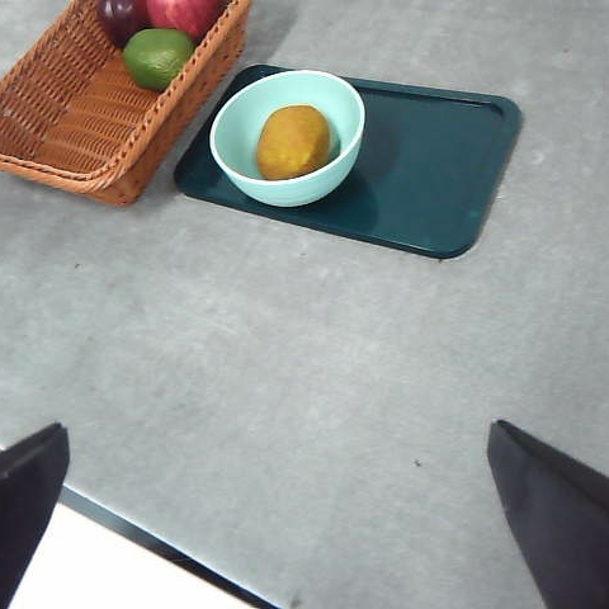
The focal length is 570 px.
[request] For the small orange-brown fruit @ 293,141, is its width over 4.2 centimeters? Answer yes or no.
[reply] yes
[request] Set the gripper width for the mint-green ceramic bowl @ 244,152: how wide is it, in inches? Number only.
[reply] 4.7
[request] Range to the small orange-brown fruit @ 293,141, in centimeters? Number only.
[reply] 44.1
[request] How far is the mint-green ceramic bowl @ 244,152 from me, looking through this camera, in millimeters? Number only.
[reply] 478
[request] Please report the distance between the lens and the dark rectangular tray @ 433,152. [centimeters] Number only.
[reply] 46.5
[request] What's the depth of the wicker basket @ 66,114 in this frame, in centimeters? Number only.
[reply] 58.4
